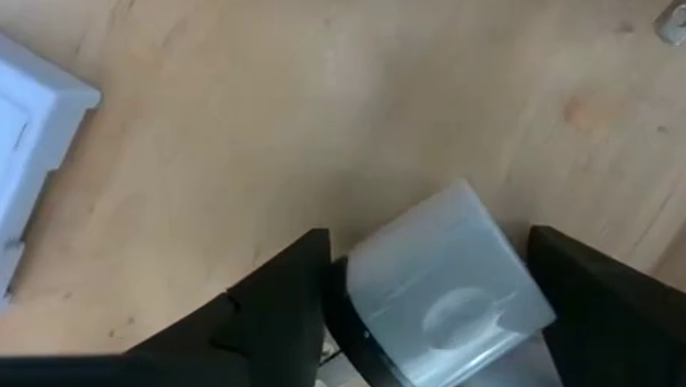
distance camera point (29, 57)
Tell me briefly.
That's 116 mm.
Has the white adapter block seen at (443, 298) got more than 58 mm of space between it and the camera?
yes
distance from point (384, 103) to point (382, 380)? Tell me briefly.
Around 59 mm, point to point.
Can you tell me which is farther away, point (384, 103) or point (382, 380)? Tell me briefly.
Point (384, 103).
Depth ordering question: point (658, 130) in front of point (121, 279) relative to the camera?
yes
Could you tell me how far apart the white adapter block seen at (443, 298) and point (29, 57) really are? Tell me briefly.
I get 106 mm.
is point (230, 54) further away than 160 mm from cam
no
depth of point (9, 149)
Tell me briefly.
Approximately 116 mm.
